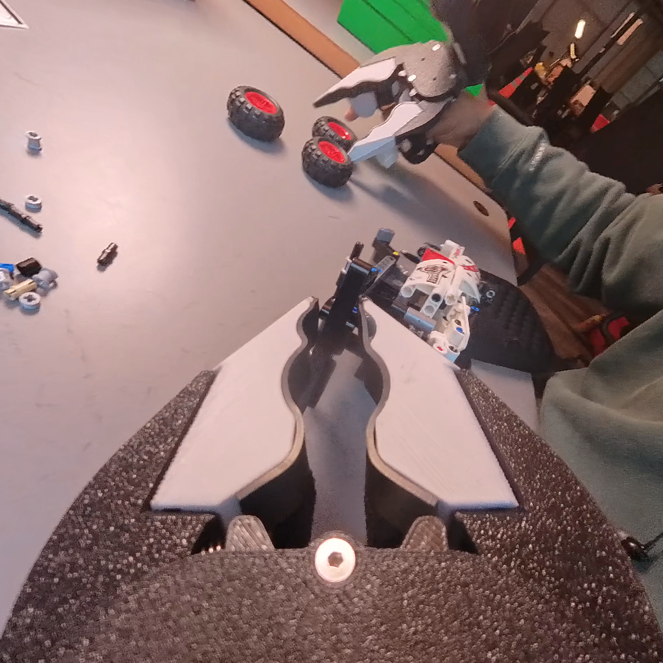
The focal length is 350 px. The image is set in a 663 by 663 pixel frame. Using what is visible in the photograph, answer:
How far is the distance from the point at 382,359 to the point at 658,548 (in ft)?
0.831

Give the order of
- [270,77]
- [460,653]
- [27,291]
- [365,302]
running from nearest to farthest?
1. [460,653]
2. [365,302]
3. [27,291]
4. [270,77]

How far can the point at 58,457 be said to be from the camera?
14.9 centimetres

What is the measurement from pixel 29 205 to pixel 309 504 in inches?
8.89

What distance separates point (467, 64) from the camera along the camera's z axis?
37.1cm

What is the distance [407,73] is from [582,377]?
37.8 cm

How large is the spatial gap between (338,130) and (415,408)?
0.417 metres

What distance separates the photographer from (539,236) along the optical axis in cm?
47.2

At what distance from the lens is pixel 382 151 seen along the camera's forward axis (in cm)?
39.8

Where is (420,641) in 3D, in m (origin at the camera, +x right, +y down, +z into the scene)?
(0.011, 0.039, 0.043)

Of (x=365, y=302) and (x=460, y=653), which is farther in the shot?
(x=365, y=302)

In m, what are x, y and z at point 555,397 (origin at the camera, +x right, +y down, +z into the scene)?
(0.221, 0.066, 0.333)

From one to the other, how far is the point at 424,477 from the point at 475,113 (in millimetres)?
483

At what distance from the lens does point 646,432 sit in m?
0.246

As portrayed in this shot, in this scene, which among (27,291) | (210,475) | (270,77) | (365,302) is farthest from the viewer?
(270,77)

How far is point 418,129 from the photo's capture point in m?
0.381

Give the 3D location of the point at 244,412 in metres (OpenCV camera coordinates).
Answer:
(-0.020, 0.019, 0.083)

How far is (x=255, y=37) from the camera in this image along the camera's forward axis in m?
0.509

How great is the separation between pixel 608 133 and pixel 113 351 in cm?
146.2

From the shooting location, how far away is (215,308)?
0.745 ft

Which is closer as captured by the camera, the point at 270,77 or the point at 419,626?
the point at 419,626

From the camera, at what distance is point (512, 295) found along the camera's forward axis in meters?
0.414

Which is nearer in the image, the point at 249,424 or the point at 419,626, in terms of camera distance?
the point at 419,626
